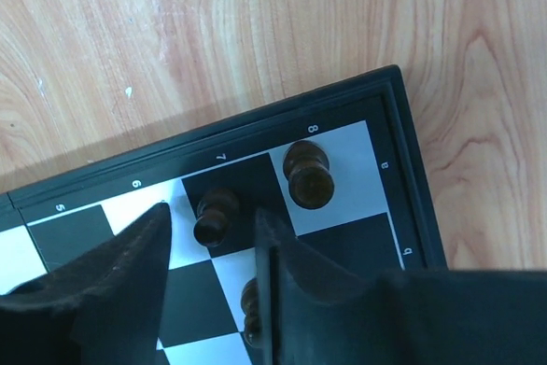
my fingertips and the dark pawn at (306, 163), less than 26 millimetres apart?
no
